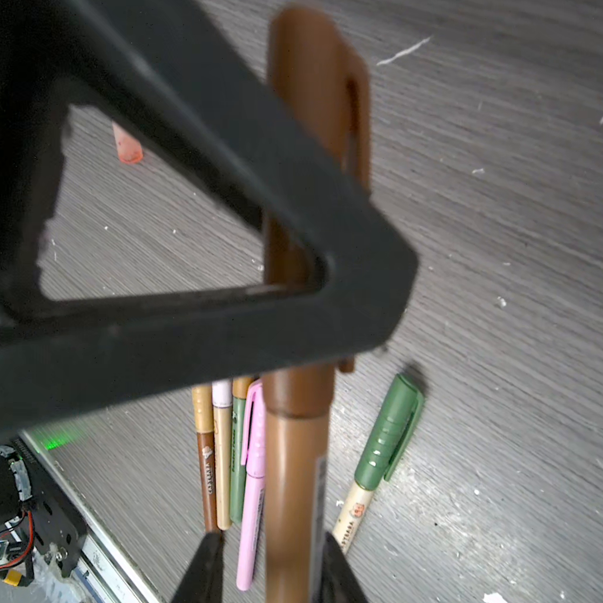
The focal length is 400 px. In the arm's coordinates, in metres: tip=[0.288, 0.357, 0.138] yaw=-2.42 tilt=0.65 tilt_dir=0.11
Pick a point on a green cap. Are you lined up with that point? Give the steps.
Green cap: pixel (403, 403)
Spot straight below the gripper: (410, 409)
Gap right in the picture: about 0.000 m
Gap up in the picture: about 0.006 m
Picture right, in the arm's axes = (cos(yaw), sin(yaw)) = (cos(-2.42), sin(-2.42)) = (-0.751, -0.661)
Picture up, in the arm's axes = (-sin(yaw), cos(yaw)) = (0.661, -0.751)
Move = gap right * picture right + gap up * picture up = 0.000 * (-0.751, -0.661) + 0.006 * (0.661, -0.751) = (0.004, -0.005) m
Target = tip + move = (0.288, 0.357) + (0.004, -0.005) = (0.292, 0.352) m
Length of the move = sqrt(0.004^2 + (-0.005)^2) = 0.006 m
Lined up (within 0.02 m)? 0.006 < 0.02, so yes
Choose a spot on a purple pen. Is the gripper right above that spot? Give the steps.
Purple pen: pixel (250, 509)
Spot straight below the gripper: (410, 409)
Gap right in the picture: about -0.091 m
Gap up in the picture: about -0.072 m
Picture right, in the arm's axes = (cos(yaw), sin(yaw)) = (cos(-2.42), sin(-2.42)) = (-0.751, -0.661)
Picture up, in the arm's axes = (-sin(yaw), cos(yaw)) = (0.661, -0.751)
Move = gap right * picture right + gap up * picture up = -0.091 * (-0.751, -0.661) + (-0.072) * (0.661, -0.751) = (0.021, 0.114) m
Target = tip + move = (0.288, 0.357) + (0.021, 0.114) = (0.309, 0.471) m
Length of the move = sqrt(0.021^2 + 0.114^2) = 0.116 m
Lined up (within 0.02 m)? 0.116 >= 0.02, so no
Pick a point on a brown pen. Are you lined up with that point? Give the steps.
Brown pen: pixel (207, 472)
Spot straight below the gripper: (410, 409)
Gap right in the picture: about -0.125 m
Gap up in the picture: about -0.058 m
Picture right, in the arm's axes = (cos(yaw), sin(yaw)) = (cos(-2.42), sin(-2.42)) = (-0.751, -0.661)
Picture up, in the arm's axes = (-sin(yaw), cos(yaw)) = (0.661, -0.751)
Move = gap right * picture right + gap up * picture up = -0.125 * (-0.751, -0.661) + (-0.058) * (0.661, -0.751) = (0.056, 0.126) m
Target = tip + move = (0.288, 0.357) + (0.056, 0.126) = (0.344, 0.483) m
Length of the move = sqrt(0.056^2 + 0.126^2) = 0.138 m
Lined up (within 0.02 m)? 0.138 >= 0.02, so no
